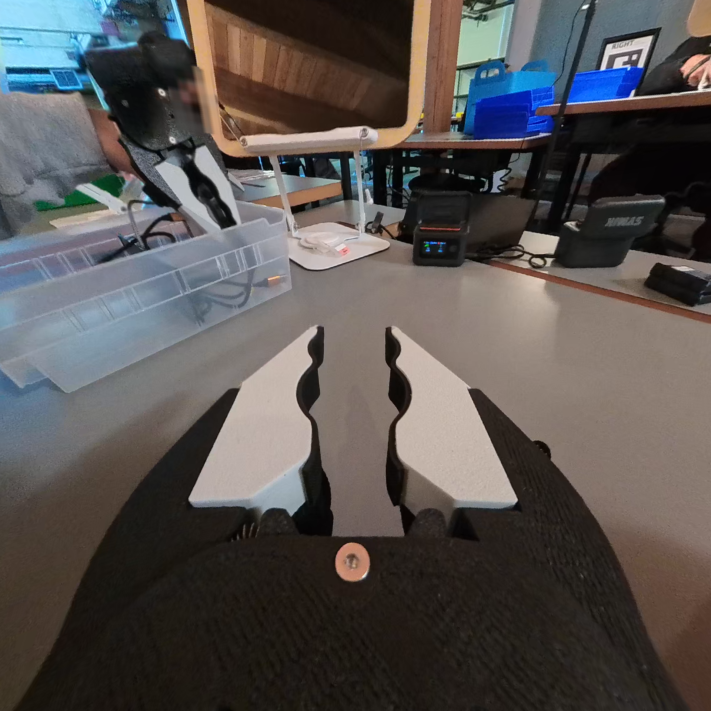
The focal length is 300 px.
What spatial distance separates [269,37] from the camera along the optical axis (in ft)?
1.361

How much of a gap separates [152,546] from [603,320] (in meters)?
0.400

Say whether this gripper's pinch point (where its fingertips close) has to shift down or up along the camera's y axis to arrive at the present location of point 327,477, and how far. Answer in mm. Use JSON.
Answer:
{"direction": "down", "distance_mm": 94}

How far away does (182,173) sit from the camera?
32.8 centimetres

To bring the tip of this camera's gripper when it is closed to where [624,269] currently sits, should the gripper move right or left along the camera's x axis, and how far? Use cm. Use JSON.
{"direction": "right", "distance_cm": 35.9}

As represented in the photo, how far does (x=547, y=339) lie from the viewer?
11.59 inches

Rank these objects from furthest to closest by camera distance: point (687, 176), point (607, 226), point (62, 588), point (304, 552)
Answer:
point (687, 176) > point (607, 226) > point (62, 588) > point (304, 552)

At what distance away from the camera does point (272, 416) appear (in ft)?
0.277

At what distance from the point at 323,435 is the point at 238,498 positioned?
0.532 feet

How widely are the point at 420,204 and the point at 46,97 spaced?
440mm

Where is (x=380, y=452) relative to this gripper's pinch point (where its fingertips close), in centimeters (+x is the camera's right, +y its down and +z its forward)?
(1.7, 8.1, 5.5)

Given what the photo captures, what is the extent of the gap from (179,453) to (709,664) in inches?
8.59

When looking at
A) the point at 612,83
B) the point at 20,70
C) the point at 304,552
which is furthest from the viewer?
the point at 20,70

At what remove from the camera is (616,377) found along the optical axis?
9.78 inches

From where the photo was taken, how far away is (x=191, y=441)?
77 mm

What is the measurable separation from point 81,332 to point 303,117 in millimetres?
408

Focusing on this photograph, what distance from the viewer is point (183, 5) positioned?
4.134 m

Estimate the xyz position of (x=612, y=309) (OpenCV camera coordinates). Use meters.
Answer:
(0.282, -0.051, 0.328)

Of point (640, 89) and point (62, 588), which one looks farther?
point (640, 89)

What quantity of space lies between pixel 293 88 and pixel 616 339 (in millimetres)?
520

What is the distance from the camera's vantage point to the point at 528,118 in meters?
1.386

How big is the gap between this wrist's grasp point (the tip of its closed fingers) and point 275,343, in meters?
0.189

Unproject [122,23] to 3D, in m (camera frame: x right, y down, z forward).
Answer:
(-3.494, -4.968, 4.464)

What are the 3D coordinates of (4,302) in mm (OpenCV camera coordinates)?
(-258, -39, 219)

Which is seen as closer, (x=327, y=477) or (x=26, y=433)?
(x=327, y=477)

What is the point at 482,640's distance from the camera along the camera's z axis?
4.2 cm
